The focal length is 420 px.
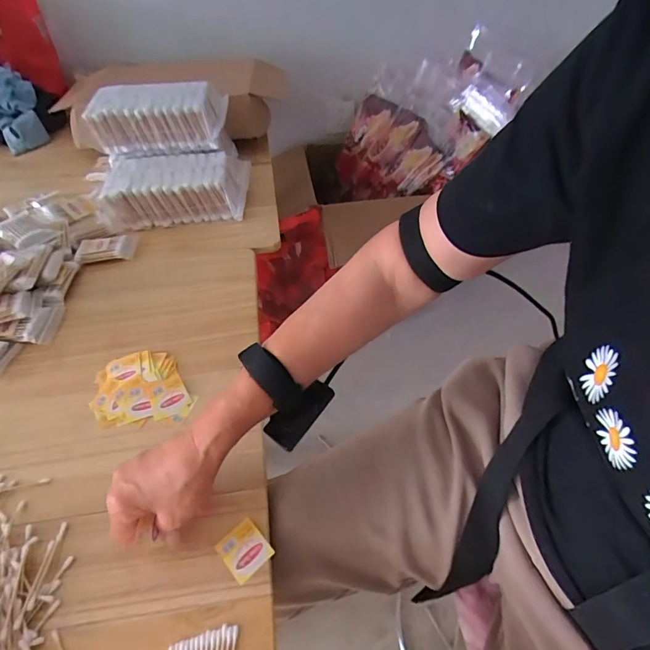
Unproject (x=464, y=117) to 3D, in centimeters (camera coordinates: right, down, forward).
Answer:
(34.6, -51.6, 104.3)

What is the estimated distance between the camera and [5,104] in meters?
0.89

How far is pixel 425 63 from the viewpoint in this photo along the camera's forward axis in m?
1.13

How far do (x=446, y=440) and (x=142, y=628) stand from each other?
1.033 ft

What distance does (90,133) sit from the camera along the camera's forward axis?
2.334ft

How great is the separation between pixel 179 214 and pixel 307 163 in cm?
60.6

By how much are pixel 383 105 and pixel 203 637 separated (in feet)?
4.13

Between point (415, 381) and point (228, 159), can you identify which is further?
point (415, 381)

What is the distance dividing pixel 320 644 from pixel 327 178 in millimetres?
1126

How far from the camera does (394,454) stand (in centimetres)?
42.2

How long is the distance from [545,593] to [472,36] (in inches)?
49.00

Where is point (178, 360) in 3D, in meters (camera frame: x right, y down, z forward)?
(-0.187, 0.045, 0.536)

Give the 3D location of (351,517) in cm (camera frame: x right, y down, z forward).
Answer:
(2.6, 18.5, 40.3)

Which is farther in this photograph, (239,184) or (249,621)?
(239,184)

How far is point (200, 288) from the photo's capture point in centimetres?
62.2

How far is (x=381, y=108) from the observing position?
1.20m

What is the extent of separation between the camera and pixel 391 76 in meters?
1.19

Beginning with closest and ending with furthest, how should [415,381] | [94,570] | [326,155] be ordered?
[94,570] < [415,381] < [326,155]

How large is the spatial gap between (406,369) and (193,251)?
55.9 centimetres

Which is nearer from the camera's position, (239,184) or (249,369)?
(249,369)

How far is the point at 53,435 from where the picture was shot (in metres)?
0.47

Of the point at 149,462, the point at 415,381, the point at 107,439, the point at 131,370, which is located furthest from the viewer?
the point at 415,381

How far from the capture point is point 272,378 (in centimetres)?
34.4
